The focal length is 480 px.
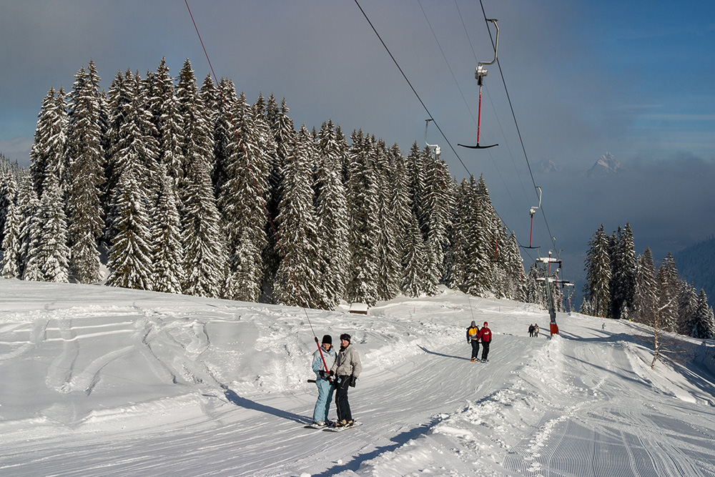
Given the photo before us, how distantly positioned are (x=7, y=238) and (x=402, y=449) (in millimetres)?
47344

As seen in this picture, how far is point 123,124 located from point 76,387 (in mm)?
34657

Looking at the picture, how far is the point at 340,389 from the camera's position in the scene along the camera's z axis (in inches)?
382

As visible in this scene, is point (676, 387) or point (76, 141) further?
point (76, 141)

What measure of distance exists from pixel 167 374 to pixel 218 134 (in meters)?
37.8

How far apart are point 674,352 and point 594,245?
3858 centimetres

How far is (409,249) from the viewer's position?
195 ft

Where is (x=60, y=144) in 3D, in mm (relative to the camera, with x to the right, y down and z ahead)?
(-25785, -8130, 41281)

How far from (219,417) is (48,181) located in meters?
37.5

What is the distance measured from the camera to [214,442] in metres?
8.78

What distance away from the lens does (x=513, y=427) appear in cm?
1059

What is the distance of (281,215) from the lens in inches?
1629

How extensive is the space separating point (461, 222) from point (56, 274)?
4820 centimetres

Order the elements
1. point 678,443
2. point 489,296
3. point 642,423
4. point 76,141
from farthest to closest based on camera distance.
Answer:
point 489,296
point 76,141
point 642,423
point 678,443

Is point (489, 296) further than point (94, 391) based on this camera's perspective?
Yes

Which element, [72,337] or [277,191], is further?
[277,191]

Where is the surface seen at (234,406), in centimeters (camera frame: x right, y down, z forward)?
(-300, 409, 1158)

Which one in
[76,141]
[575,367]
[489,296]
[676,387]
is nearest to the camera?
[575,367]

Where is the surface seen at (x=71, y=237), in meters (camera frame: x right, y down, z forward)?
(-23.31, -0.06, 38.72)

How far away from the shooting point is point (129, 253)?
3400 centimetres

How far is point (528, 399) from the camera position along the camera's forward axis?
14.0m

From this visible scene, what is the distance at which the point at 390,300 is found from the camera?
56812 mm

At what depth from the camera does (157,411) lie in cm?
1054
